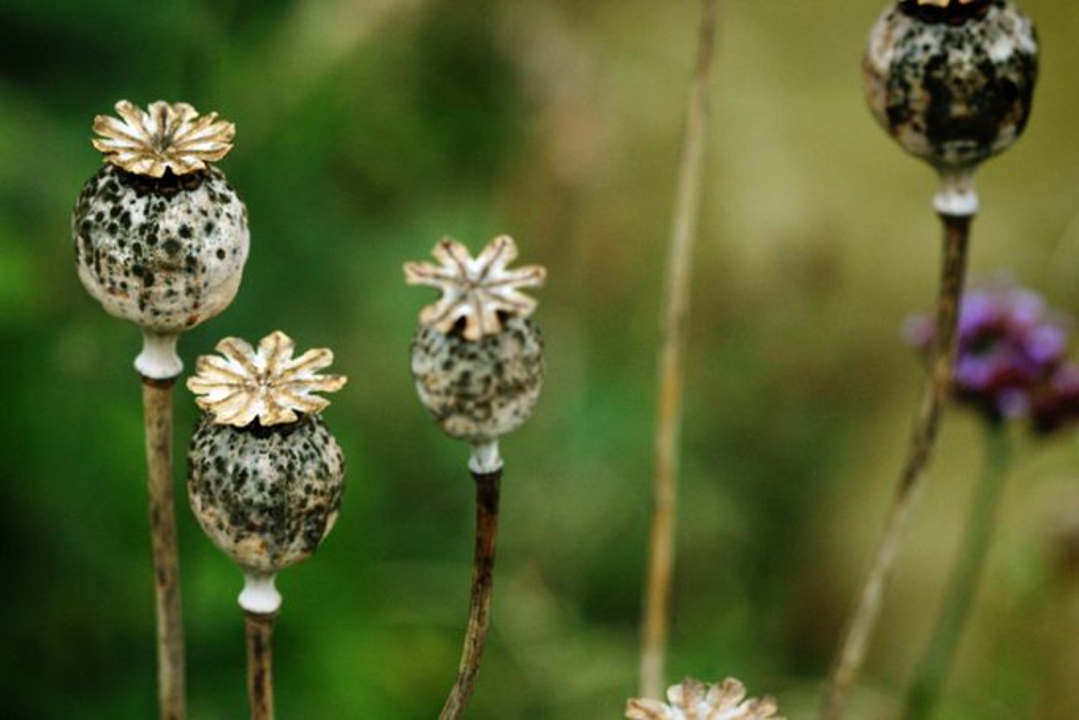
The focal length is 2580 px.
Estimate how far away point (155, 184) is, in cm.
47.2
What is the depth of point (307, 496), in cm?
47.0
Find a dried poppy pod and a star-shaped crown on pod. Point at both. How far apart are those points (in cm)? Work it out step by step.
Dried poppy pod: pixel (263, 458), depth ≈ 46.8 cm
Star-shaped crown on pod: pixel (261, 382), depth ≈ 47.1 cm
Difference in the image plane ≈ 1.4 cm
Depth difference = 47.1 - 46.8 = 0.3 cm
Straight-line distance = sqrt(difference in the image plane^2 + depth difference^2) = sqrt(1.4^2 + 0.3^2) = 1.4 cm
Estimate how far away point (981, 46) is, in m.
0.51
